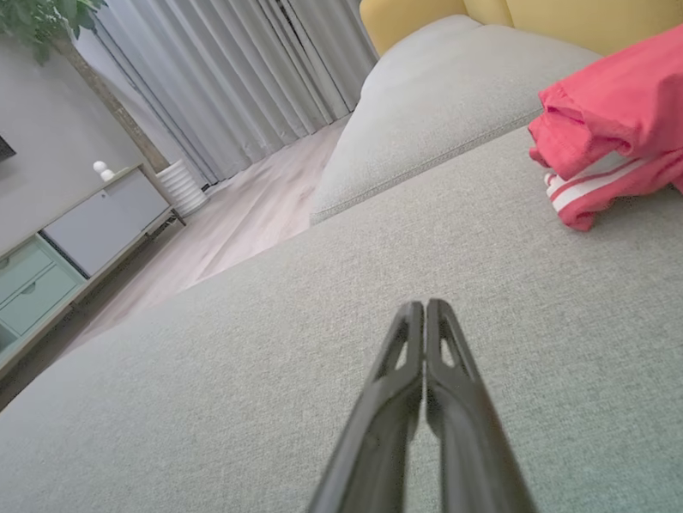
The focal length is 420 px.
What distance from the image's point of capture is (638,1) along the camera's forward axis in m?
0.501

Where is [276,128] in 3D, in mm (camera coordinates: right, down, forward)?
(-545, -1114, 3915)

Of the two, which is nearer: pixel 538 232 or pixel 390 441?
pixel 390 441

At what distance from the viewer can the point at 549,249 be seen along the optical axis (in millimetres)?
226

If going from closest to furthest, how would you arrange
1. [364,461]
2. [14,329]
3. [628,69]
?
[364,461] → [628,69] → [14,329]

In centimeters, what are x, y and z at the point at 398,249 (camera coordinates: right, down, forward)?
(4.3, -0.5, 31.7)

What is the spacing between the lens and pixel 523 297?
20.9 cm

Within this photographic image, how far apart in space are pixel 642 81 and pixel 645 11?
1.473 feet

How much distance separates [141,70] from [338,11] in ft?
5.624

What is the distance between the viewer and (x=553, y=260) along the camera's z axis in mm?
218

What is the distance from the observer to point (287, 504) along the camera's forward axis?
0.651 feet

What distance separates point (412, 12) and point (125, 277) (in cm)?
232.2

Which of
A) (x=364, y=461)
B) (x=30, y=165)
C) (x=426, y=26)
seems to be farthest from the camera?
(x=30, y=165)

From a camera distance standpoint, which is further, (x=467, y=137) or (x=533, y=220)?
(x=467, y=137)

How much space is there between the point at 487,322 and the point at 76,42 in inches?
162.08

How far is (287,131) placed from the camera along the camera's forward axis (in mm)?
3913

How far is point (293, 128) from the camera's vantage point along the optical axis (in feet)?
12.760

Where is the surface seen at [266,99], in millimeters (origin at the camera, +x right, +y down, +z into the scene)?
(-614, -1325, 3812)

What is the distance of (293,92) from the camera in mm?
3733

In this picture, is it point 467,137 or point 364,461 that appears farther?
point 467,137

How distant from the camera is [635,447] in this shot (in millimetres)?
131

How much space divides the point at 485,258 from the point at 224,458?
0.623ft

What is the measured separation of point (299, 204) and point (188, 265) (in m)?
0.645
